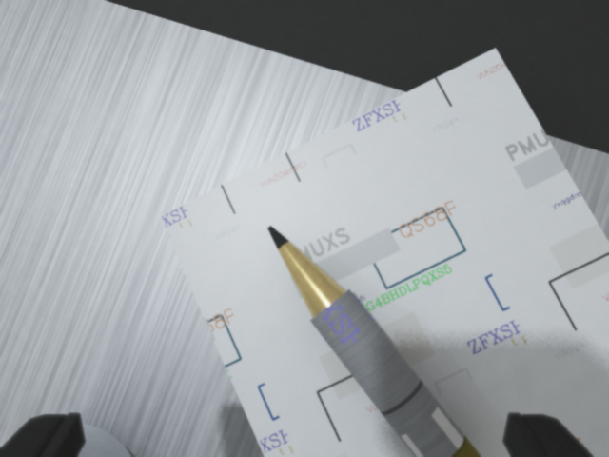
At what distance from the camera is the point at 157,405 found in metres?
0.163

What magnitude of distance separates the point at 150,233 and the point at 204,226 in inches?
1.12

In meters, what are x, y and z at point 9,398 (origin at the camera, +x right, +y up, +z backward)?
(-0.106, -0.061, -0.168)

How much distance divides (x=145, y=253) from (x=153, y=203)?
0.061 ft

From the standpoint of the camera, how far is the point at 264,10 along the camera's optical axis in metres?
0.176

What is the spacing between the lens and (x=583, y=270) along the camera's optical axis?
140 mm

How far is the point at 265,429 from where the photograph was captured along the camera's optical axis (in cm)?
14.4

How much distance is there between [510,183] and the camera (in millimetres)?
145

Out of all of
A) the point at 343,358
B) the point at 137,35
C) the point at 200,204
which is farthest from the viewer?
the point at 137,35

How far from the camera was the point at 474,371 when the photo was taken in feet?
0.459

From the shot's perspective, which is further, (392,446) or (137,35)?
(137,35)

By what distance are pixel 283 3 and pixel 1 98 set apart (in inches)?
4.50

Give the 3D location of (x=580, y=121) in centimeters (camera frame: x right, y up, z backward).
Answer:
(9.4, 3.6, -16.0)

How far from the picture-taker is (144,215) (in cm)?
17.1

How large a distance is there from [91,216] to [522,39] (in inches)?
6.55

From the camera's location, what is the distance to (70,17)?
183 millimetres

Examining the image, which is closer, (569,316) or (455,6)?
(569,316)
